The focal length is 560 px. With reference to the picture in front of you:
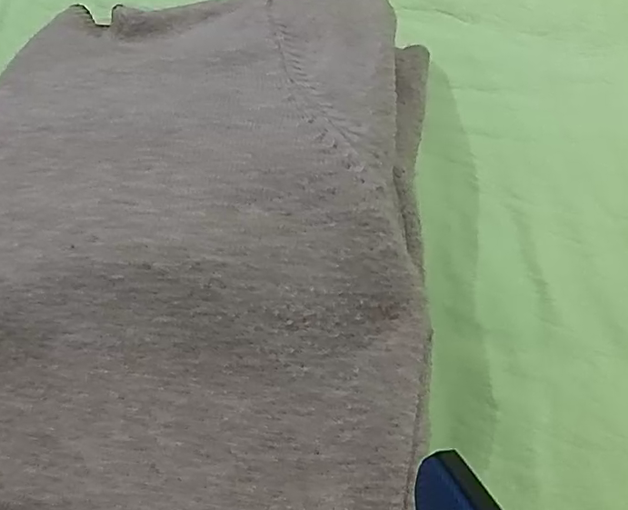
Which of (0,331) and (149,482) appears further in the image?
(0,331)

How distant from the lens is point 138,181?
0.204 meters

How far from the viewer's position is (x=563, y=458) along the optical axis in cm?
17.5

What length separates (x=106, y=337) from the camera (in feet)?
0.584

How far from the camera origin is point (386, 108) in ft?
0.711

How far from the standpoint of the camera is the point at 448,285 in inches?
8.83

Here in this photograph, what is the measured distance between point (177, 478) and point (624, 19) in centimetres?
36.7

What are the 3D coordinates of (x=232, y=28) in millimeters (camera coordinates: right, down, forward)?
(-38, -118, 272)

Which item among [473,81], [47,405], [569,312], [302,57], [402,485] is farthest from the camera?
[473,81]

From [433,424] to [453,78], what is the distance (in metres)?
0.191

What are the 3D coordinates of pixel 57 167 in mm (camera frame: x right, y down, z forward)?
(-104, -37, 210)

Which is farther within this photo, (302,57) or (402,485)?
(302,57)

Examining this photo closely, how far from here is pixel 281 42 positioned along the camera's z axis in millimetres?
253

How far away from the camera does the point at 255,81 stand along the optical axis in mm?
232

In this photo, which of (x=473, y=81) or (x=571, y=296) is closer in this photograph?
(x=571, y=296)

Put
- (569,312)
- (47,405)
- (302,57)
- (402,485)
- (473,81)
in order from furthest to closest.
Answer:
1. (473,81)
2. (302,57)
3. (569,312)
4. (47,405)
5. (402,485)

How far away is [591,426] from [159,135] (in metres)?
0.200

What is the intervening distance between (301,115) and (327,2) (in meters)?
0.103

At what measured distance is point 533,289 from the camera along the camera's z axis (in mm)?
217

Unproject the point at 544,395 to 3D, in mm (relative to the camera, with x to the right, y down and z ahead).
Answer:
(88, 49, 191)

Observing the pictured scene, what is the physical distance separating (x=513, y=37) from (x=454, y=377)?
0.711ft

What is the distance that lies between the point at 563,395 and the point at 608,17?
257 millimetres

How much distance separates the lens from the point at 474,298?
21.8cm
